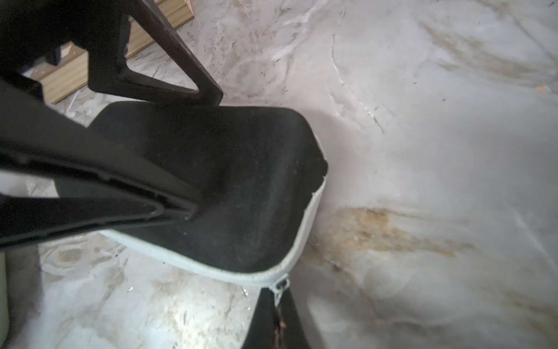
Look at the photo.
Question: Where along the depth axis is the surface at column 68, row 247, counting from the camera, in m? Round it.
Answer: Roughly 0.15 m

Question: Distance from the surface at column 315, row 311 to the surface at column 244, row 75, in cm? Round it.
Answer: Roughly 17 cm

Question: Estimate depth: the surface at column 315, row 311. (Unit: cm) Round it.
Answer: Roughly 9 cm

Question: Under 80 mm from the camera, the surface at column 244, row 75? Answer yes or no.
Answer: No

